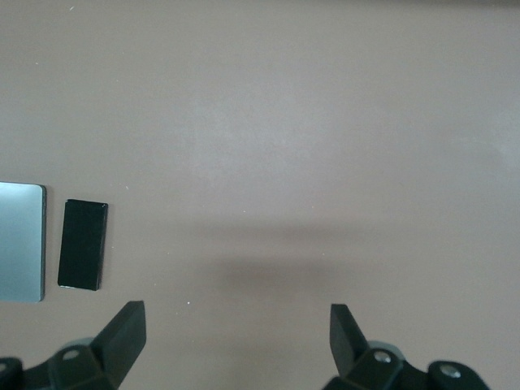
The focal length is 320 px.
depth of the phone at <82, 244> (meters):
0.551
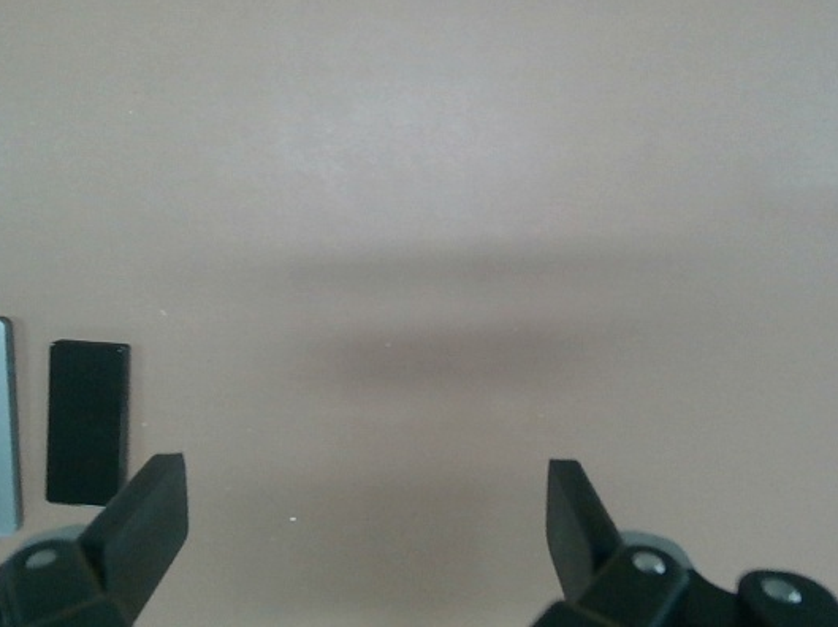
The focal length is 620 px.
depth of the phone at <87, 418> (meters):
0.570
